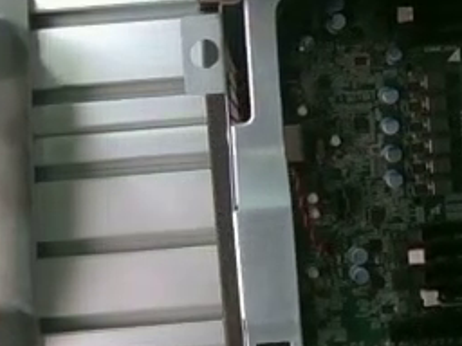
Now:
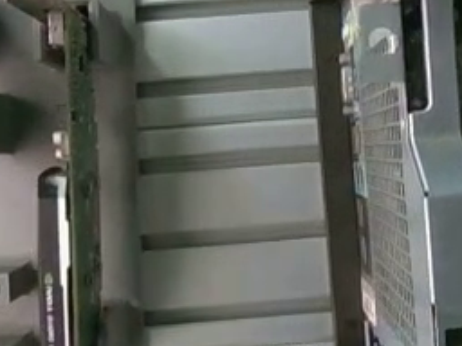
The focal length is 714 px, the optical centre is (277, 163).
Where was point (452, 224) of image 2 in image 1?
[261, 238]
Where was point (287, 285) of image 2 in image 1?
[183, 293]
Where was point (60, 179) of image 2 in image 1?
out of view
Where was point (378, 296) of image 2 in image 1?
hidden
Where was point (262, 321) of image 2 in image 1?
[158, 329]
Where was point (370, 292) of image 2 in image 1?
hidden
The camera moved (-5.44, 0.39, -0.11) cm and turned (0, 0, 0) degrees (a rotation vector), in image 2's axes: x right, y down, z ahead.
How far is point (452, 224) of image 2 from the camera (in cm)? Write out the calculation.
In image 1: (261, 238)
Lens distortion: small
Without the rotation = (261, 238) rotated by (0, 0, 0) degrees = (261, 238)
Shift in x = 261 − 452 = -191 px
Pixels from centre = 261 − 277 = -16 px
Depth = (focal length × move right − pixels from centre × move ahead) / shift = (714 × (-5.44) − (-16) × (-0.11)) / (-191) = (-3884.16 − 1.76) / (-191) = -3885.92 / (-191) = 20.3 cm
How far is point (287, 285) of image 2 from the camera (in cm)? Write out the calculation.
In image 1: (183, 293)
Lens distortion: small
Without the rotation = (183, 293) rotated by (0, 0, 0) degrees = (183, 293)
Shift in x = 183 − 287 = -104 px
Pixels from centre = 183 − 277 = -94 px
Depth = (focal length × move right − pixels from centre × move ahead) / shift = (714 × (-5.44) − (-94) × (-0.11)) / (-104) = (-3884.16 − 10.34) / (-104) = -3894.5 / (-104) = 37.4 cm
